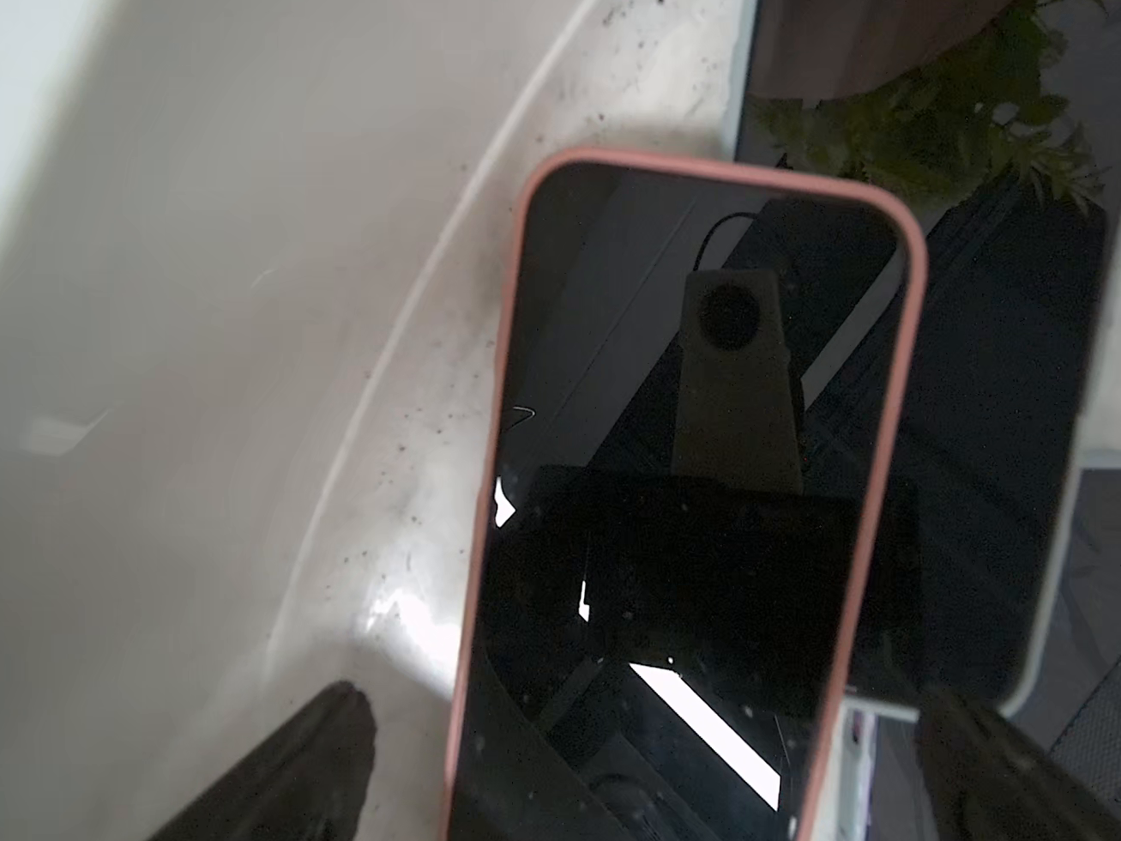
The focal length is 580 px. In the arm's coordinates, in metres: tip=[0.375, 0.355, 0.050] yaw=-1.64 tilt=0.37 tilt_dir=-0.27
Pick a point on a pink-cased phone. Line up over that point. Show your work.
Pink-cased phone: at (686, 524)
Where the gripper would land: (642, 648)
Offset right in the picture ≈ 0.008 m
Offset up in the picture ≈ 0.024 m
Picture right, in the arm's axes = (cos(yaw), sin(yaw)) = (cos(-1.64), sin(-1.64)) = (-0.069, -0.998)
Picture up, in the arm's axes = (-sin(yaw), cos(yaw)) = (0.998, -0.069)
Move = offset right × picture right + offset up × picture up = 0.008 × (-0.069, -0.998) + 0.024 × (0.998, -0.069) = (0.023, -0.010) m
Goal = tip + move = (0.375, 0.355) + (0.023, -0.010) = (0.398, 0.345) m
Distance to move = √(0.023² + (-0.010)²) = 0.025 m
Lined up before the move (within 0.02 m)? 0.025 ≥ 0.02, so no
